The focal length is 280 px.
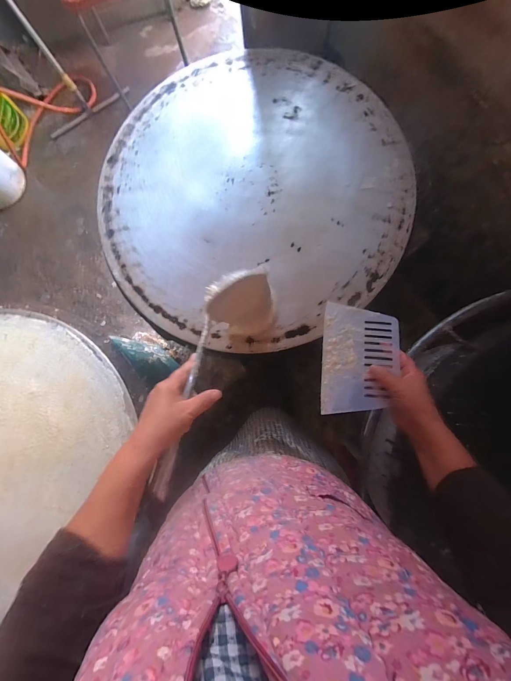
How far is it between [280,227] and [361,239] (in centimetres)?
15.9

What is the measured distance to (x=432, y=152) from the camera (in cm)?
79.4

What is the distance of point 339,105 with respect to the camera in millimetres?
572

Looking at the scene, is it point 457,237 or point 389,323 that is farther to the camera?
point 457,237

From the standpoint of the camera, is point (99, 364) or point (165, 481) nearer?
point (165, 481)

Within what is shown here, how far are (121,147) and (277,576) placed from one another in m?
0.769

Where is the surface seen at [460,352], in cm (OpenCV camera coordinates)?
(36.5, 2.1, 50.4)

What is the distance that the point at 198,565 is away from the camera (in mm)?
241

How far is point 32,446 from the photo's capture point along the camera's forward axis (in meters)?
0.560

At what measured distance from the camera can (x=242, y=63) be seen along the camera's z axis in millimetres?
601

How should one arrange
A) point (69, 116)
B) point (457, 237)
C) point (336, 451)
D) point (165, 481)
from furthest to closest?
1. point (69, 116)
2. point (336, 451)
3. point (457, 237)
4. point (165, 481)

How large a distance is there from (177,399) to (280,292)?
0.289 m

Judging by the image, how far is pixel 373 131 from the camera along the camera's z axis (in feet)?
1.862

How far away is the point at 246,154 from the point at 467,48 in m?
0.517

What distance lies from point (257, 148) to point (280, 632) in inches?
27.20

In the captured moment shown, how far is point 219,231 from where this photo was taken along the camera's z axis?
562mm

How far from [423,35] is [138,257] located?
0.814 meters

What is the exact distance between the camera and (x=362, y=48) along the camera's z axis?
0.791 meters

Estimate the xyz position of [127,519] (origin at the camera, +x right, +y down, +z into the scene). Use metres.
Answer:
(-0.131, 0.184, 0.291)

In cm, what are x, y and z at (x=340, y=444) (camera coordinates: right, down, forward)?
(37.3, 45.8, 124.9)

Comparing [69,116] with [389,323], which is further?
[69,116]

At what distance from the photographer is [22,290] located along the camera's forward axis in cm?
143.7

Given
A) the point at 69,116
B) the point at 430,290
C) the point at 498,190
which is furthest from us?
the point at 69,116
